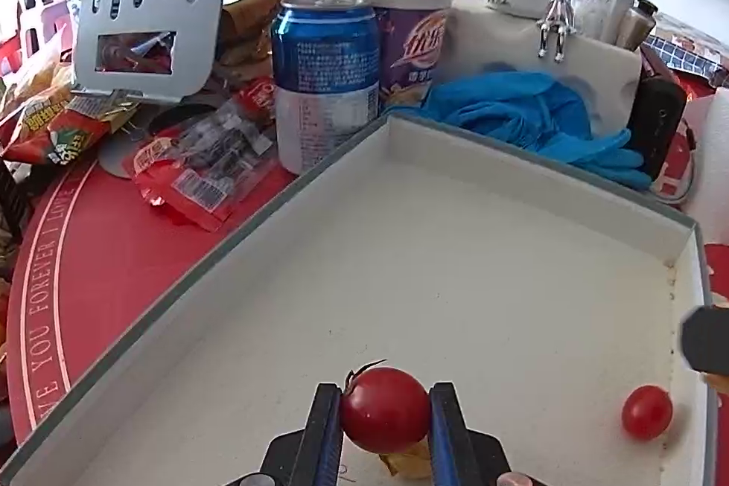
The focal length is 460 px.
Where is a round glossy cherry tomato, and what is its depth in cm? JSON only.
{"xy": [383, 408], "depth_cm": 10.9}
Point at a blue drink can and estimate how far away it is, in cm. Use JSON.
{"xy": [325, 80], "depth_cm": 23.3}
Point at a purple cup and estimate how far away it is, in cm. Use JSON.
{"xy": [412, 50], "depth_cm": 26.8}
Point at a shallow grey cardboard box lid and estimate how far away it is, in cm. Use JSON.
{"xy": [170, 312], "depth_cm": 16.7}
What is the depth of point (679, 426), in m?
0.154
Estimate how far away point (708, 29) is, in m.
1.307
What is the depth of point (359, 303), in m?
0.208
